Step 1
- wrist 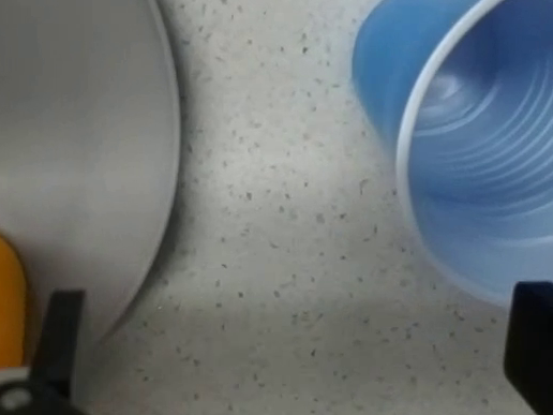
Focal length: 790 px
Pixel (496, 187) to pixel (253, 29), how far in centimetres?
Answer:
10.3 cm
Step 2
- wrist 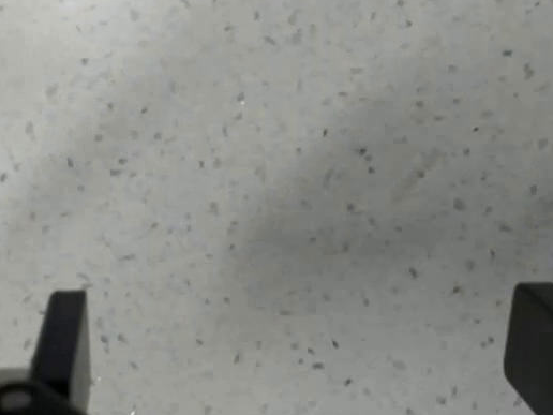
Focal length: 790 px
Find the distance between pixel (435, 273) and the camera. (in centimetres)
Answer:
23.2 cm
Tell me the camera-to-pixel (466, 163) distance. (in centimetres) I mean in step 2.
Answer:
22.8 cm
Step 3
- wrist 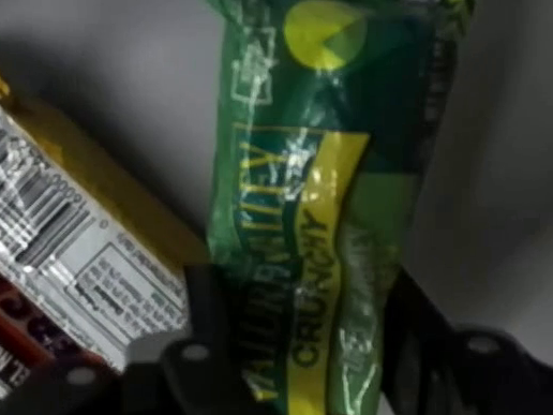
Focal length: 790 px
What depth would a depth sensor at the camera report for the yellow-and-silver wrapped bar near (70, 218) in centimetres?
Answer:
18.3 cm
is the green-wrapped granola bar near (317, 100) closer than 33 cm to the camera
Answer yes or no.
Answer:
yes
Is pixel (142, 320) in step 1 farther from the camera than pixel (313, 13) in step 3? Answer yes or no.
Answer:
yes
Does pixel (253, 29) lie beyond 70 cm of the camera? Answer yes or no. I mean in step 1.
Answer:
no
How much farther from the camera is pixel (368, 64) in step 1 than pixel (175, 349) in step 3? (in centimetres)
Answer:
14.0 cm
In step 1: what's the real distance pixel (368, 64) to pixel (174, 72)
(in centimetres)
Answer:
7.0 cm
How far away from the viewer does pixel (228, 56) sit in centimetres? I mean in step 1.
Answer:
29.9 cm
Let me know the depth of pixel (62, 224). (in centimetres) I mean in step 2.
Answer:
22.3 cm
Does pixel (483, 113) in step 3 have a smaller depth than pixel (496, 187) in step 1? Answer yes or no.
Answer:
yes
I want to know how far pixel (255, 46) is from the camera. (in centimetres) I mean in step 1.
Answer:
29.9 cm
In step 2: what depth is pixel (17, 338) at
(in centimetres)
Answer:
22.7 cm
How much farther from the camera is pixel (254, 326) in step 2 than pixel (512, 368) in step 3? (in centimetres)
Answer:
10.3 cm
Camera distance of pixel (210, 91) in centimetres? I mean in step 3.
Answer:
19.6 cm
